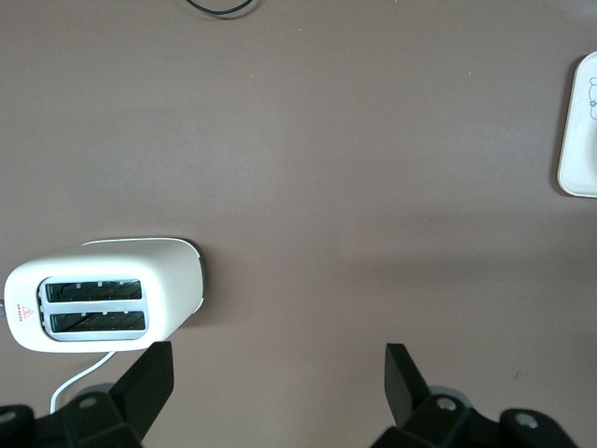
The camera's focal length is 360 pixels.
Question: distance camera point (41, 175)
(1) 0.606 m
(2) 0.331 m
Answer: 1

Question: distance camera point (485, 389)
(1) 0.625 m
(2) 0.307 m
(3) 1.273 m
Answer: 1

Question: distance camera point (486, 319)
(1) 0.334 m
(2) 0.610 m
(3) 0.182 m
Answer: 2

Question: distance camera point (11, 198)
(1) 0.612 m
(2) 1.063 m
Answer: 1

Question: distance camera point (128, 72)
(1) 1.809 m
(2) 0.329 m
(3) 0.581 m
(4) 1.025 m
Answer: 3

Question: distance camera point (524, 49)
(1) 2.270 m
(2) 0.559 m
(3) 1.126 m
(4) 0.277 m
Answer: 2

